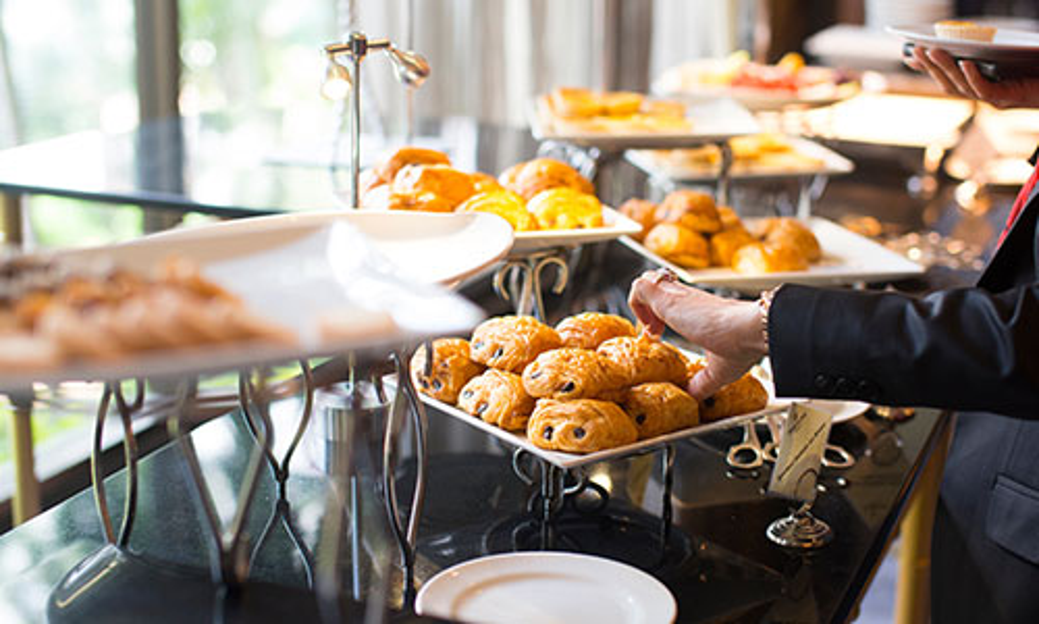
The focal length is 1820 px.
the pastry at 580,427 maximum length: 8.7 centimetres
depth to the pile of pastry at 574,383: 148.5 centimetres
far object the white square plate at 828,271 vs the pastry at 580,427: the white square plate
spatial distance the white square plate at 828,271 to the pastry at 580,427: 69.1 centimetres
